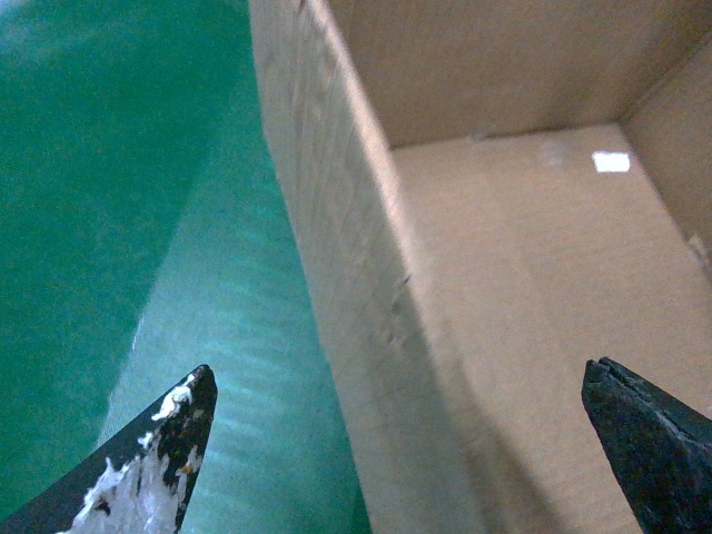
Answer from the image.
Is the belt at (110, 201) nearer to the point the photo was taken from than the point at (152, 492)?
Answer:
no
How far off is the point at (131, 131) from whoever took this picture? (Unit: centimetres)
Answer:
approximately 32.8 centimetres
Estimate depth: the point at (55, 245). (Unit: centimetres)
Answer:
approximately 26.7 centimetres
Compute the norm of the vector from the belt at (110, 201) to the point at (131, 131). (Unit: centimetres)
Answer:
approximately 6.6 centimetres
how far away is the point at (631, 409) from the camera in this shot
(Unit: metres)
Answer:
approximately 0.087 metres
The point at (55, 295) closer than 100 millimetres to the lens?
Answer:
no
